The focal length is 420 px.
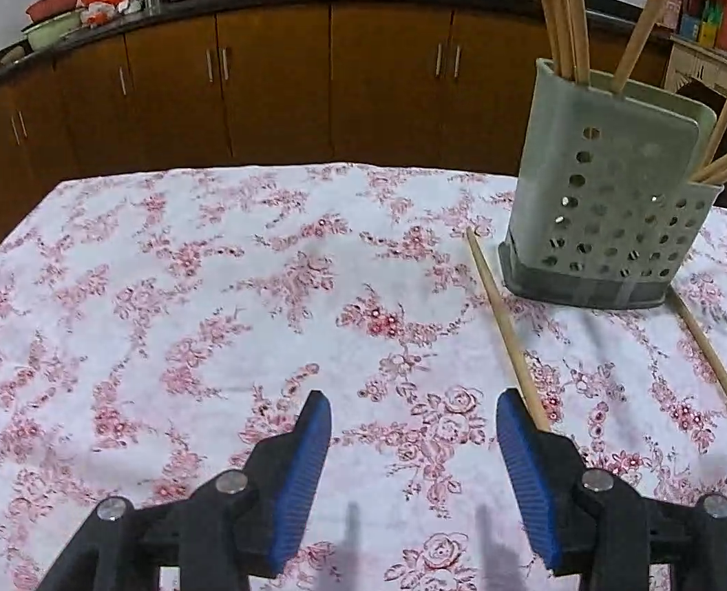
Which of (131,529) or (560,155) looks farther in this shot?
(560,155)

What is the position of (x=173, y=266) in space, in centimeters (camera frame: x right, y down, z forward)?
(-14.2, -2.1, 29.3)

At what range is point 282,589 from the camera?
143 mm

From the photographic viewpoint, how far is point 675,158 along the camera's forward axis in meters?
0.17

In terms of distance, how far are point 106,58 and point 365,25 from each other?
3.167 feet

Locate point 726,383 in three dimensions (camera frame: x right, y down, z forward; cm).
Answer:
(23.7, 5.9, 19.8)

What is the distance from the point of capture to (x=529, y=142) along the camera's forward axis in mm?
235

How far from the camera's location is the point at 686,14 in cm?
117.3

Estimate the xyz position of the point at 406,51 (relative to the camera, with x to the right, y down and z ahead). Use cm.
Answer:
(11.7, -77.5, 118.1)

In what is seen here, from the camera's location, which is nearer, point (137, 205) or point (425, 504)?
point (425, 504)

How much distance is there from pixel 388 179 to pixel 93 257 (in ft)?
0.89

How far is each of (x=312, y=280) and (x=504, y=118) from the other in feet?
4.26

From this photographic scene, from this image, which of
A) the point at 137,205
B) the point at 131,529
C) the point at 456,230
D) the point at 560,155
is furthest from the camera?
the point at 137,205

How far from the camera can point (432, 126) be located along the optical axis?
1358 millimetres

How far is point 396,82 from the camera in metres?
1.26

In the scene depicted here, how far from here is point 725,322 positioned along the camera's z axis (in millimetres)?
243

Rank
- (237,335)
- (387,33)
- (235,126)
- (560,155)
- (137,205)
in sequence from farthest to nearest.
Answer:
(235,126) → (387,33) → (137,205) → (237,335) → (560,155)

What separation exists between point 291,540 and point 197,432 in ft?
0.47

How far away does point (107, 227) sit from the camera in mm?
336

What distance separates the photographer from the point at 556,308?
10.20 inches

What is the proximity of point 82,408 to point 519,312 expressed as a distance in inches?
10.89

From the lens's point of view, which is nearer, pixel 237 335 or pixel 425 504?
pixel 425 504

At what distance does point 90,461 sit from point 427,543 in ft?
0.57
